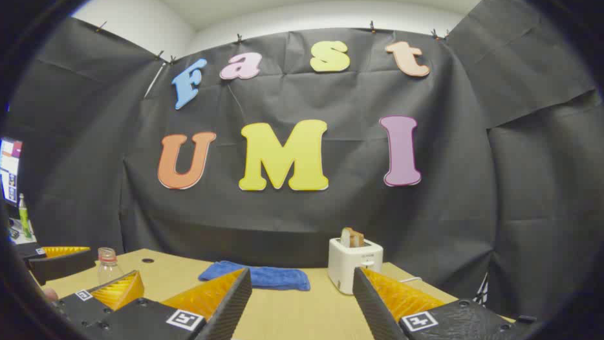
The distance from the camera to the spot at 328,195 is 29 inches.
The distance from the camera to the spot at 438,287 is 23 inches.
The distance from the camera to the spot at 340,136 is 31 inches.
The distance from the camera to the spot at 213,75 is 38 inches.
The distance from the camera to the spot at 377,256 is 19 inches.
